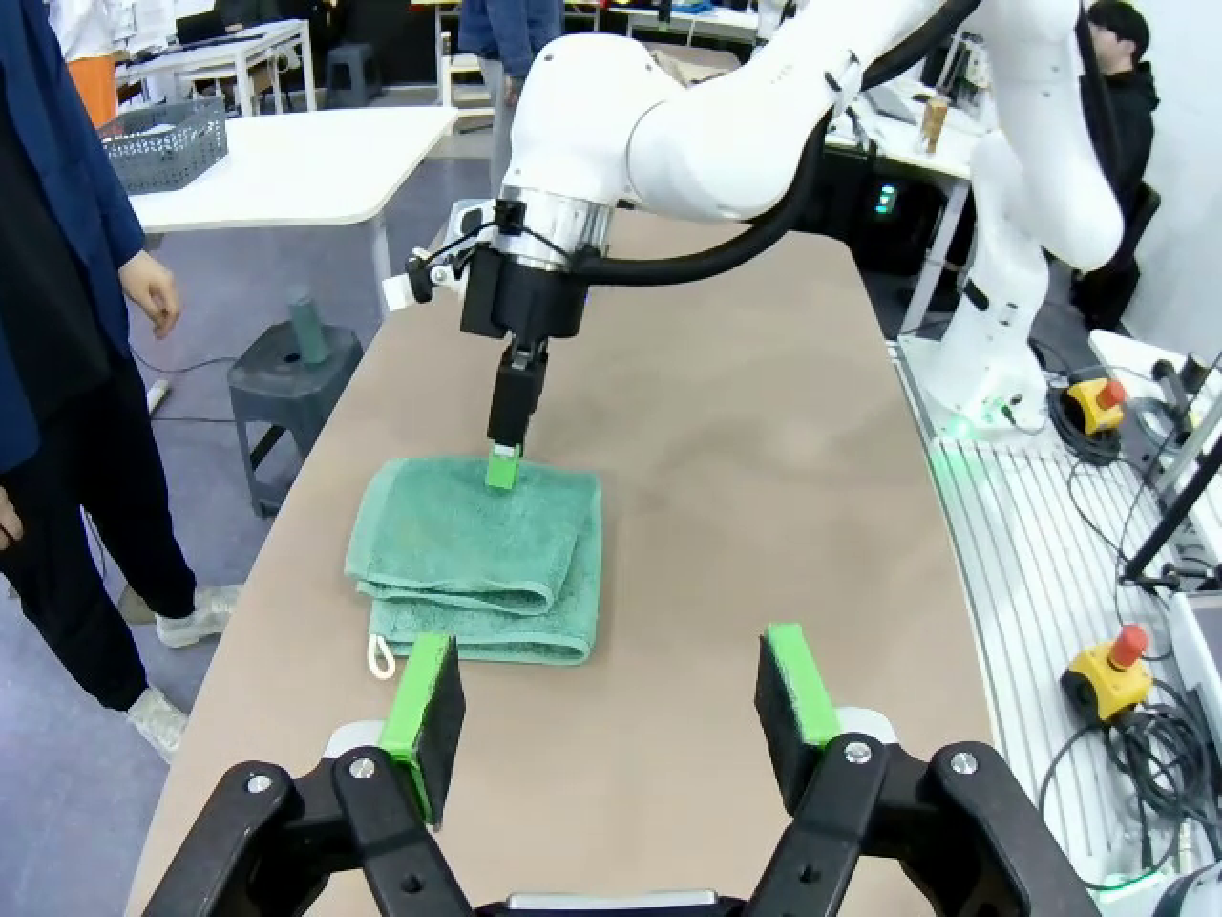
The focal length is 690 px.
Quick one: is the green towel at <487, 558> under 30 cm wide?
Yes
